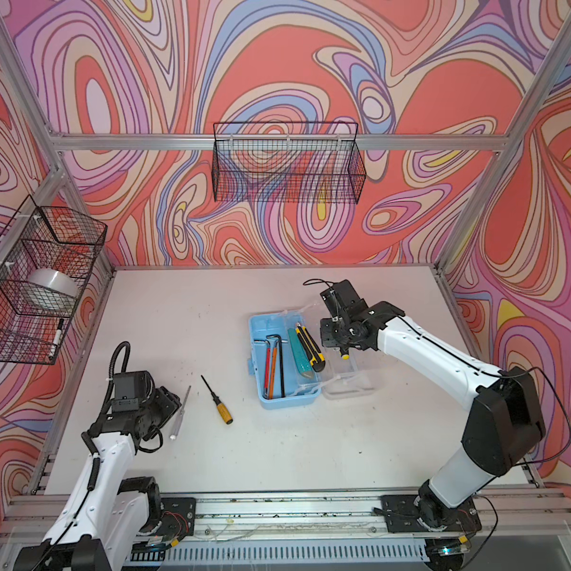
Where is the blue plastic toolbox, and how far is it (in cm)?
(286, 365), 99.5 cm
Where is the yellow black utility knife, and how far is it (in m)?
(317, 358), 0.900 m
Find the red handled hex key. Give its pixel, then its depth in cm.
(267, 358), 100.9 cm
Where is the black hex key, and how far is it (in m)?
(282, 367), 0.976 m
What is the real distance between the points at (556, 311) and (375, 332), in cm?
50.8
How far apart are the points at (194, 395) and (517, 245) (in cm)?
93.4
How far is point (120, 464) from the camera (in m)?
0.537
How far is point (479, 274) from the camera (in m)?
1.073
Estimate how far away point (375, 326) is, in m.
0.595
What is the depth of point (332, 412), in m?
0.905
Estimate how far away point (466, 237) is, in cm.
115.2
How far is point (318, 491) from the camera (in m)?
0.794
